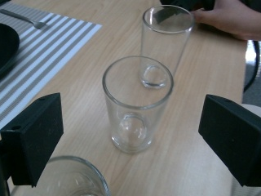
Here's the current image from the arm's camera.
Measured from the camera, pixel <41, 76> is 12.0 inches away.
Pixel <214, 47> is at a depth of 14.3 inches.
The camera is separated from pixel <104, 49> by 13.9 inches.
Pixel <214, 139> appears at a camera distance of 3.7 inches.
